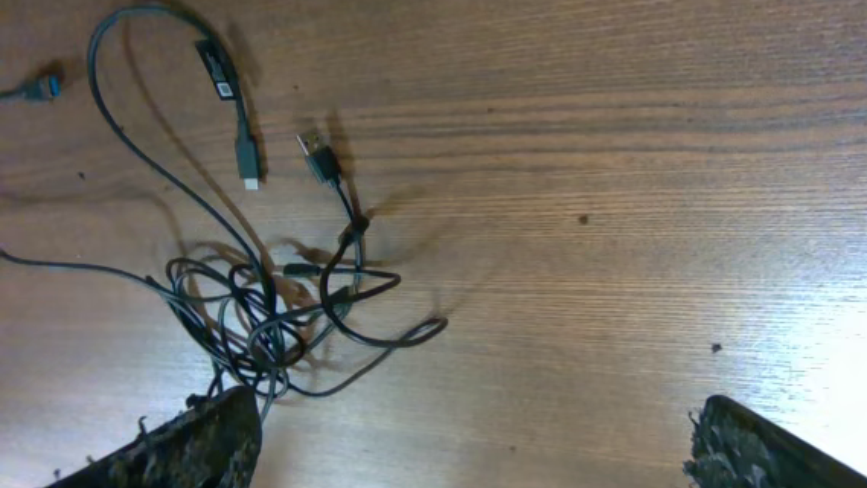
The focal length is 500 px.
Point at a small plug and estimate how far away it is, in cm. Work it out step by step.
Pixel: (320, 154)
Edges: (308, 133), (334, 187)
Span in the image = √((334 - 308)² + (187 - 133)²) = 60 px
Actual span ≈ 3.5 cm
Distance = focal length · actual span / span in the image = 500 · 3.5 / 60 = 29.2 cm
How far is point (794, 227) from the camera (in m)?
0.227
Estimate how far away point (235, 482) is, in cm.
8.5
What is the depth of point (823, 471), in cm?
6.3
